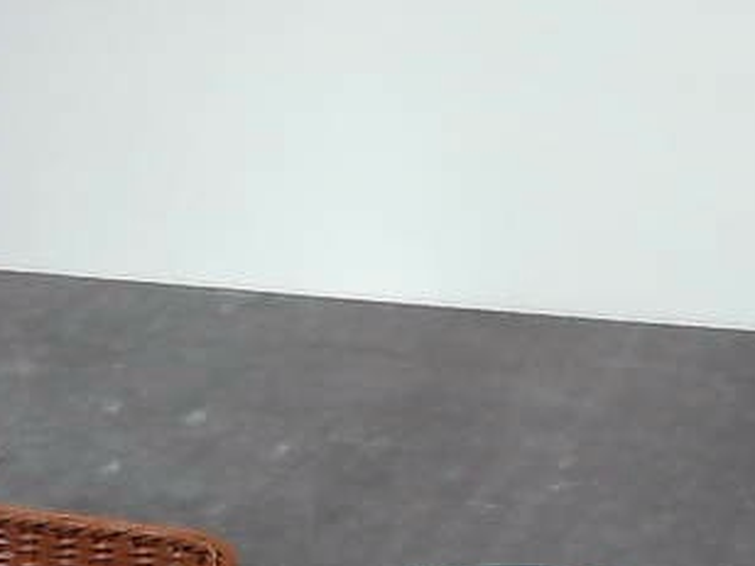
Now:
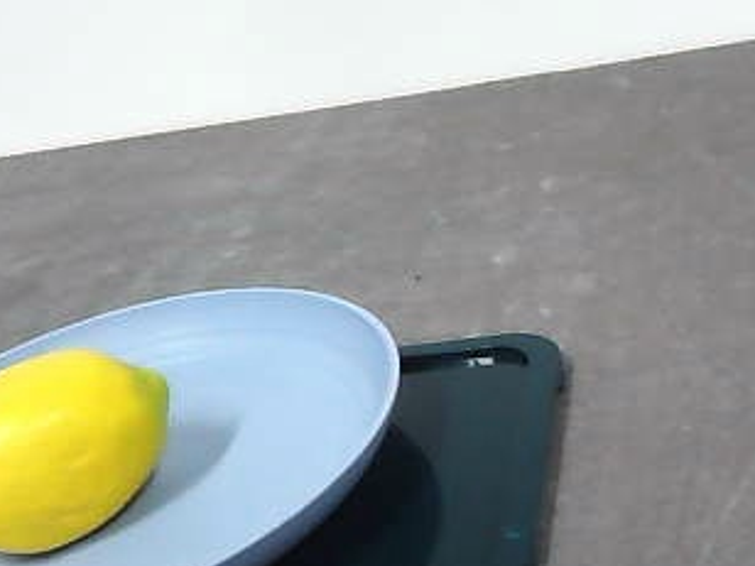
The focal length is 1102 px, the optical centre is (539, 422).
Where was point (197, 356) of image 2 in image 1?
out of view
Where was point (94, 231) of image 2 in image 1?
[435, 421]
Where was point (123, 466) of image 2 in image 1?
out of view
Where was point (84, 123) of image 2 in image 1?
[425, 287]
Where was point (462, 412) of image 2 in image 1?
out of view
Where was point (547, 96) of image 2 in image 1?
out of view
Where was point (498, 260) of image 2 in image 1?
out of view
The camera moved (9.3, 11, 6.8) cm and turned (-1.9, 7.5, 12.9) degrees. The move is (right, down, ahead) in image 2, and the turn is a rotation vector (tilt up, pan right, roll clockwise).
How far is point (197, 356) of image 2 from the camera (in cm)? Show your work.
Same point in image 1: out of view, so can't triangulate
Estimated depth ≈ 43.8 cm
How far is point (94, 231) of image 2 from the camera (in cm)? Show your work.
Same point in image 1: (435, 421)
Lens distortion: small
With the camera's turn undone = (435, 421) rotated by (1.9, -7.5, -12.9) degrees = (286, 424)
Parallax in y = 424 − 231 = 193 px
Pixels from centre = 424 − 422 = 2 px
Depth = (focal length × move down − pixels from centre × move ahead) ÷ parallax = (1102 × 11 − 2 × 6.8) ÷ 193 = (12122 − 13.6) ÷ 193 = 12108.4 ÷ 193 = 62.7 cm
